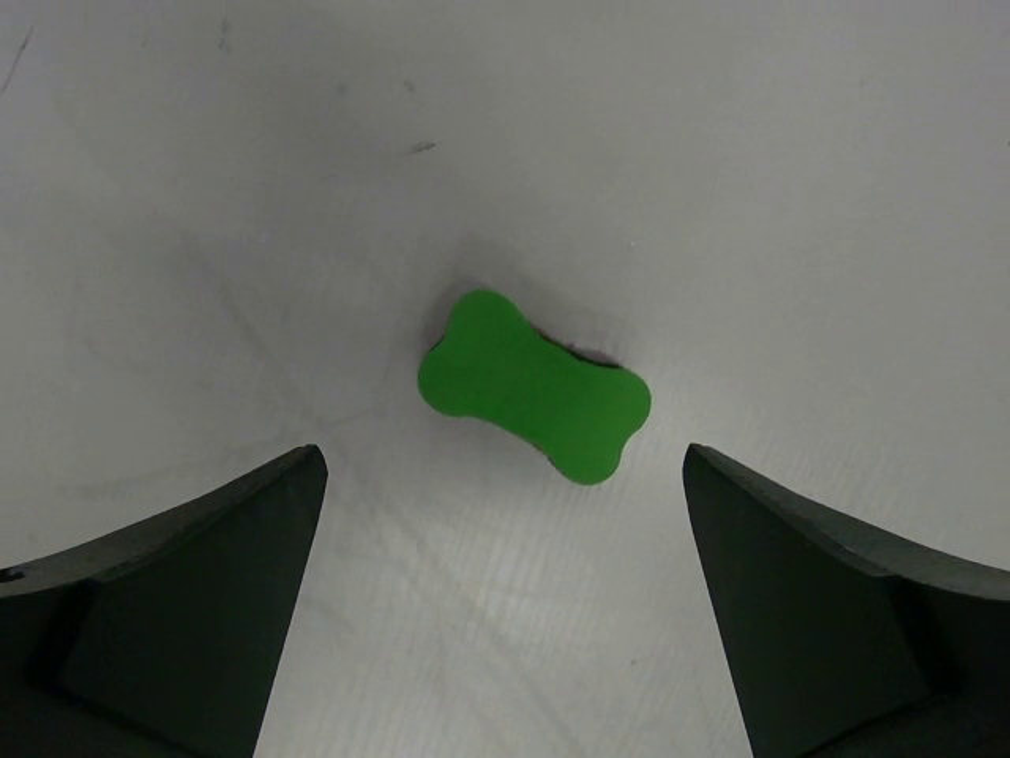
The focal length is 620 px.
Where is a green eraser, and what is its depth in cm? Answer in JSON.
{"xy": [493, 370], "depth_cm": 19.0}
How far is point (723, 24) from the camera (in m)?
0.20
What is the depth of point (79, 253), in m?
0.18
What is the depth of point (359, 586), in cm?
21.3
